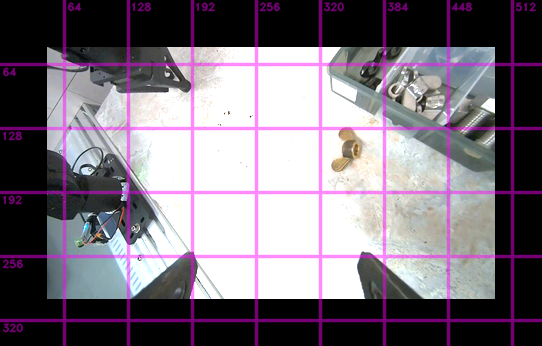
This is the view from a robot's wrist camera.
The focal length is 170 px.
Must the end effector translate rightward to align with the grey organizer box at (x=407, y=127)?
yes
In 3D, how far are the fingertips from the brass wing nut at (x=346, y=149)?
0.165 m
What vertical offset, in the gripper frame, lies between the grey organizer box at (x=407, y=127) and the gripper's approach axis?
0.039 m up
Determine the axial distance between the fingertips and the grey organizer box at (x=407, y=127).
0.120 m
